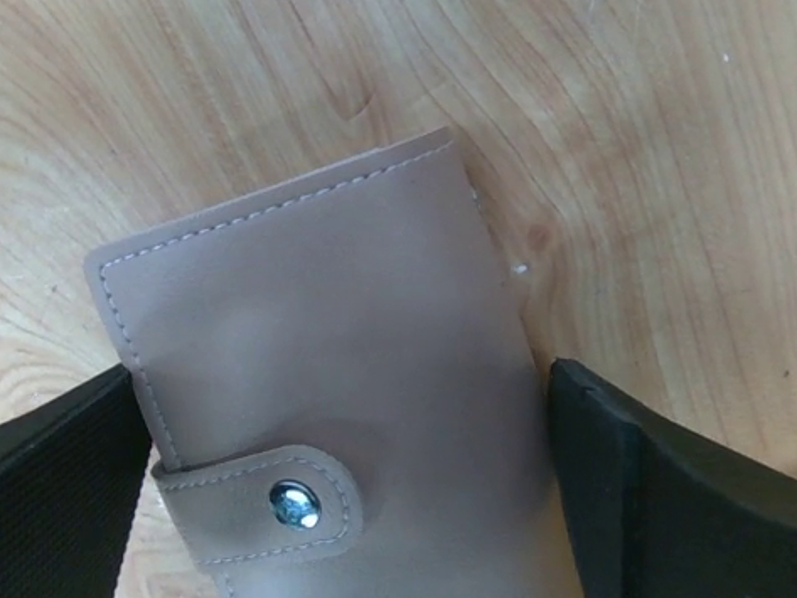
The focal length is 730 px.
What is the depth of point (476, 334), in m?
0.13
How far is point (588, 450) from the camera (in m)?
0.12
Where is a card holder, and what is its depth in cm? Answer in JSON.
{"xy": [334, 368], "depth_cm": 12.9}
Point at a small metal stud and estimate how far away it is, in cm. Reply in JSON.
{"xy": [294, 504], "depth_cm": 13.0}
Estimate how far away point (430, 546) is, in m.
0.14
